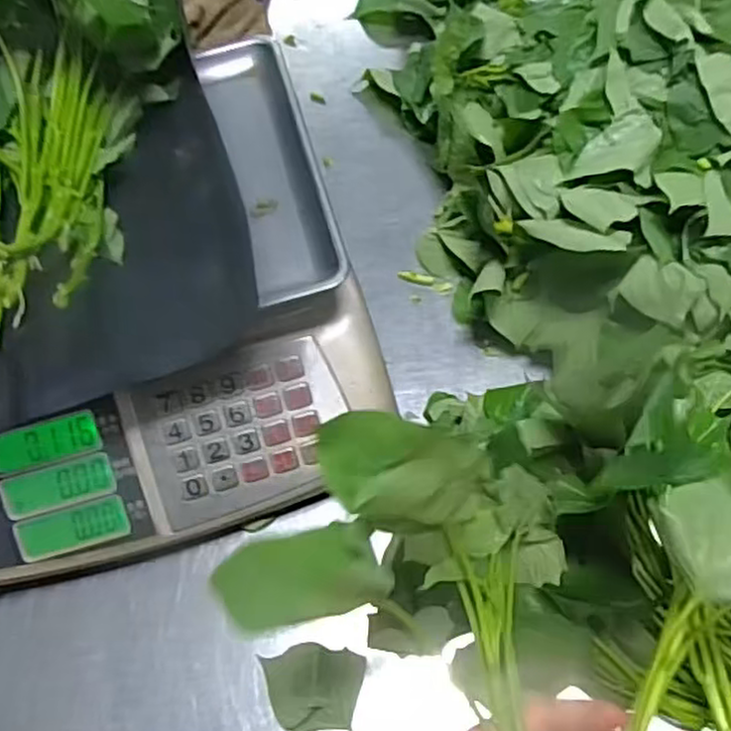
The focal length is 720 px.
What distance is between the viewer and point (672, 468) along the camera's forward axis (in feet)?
1.217

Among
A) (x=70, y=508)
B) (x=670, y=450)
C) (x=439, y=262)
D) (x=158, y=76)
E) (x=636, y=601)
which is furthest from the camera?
(x=439, y=262)

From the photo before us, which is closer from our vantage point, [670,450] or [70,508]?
[670,450]

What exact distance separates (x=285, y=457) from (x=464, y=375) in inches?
6.02

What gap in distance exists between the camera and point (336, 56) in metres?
0.725

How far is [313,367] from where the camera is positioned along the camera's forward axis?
1.589 feet

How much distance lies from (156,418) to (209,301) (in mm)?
99

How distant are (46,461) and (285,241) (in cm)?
21.6

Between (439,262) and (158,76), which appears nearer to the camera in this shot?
(158,76)

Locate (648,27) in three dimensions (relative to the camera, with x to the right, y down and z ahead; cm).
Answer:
(19.9, -23.5, 51.9)

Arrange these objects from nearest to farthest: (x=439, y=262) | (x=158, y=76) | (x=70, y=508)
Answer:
(x=70, y=508) → (x=158, y=76) → (x=439, y=262)

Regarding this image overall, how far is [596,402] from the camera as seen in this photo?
15.77 inches

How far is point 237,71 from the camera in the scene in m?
0.564

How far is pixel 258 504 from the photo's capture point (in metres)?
0.489

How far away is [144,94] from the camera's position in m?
0.532

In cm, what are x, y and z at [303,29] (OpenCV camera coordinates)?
(-5.9, -32.5, 74.0)

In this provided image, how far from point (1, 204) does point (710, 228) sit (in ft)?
1.500

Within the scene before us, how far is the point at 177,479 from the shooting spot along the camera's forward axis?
48.2 cm

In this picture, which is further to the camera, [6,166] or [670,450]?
[6,166]

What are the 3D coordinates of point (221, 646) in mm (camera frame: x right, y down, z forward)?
(-95, 188, 469)

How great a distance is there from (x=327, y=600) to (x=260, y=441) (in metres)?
0.183

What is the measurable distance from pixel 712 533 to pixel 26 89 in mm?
509

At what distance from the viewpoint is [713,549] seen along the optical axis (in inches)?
12.24
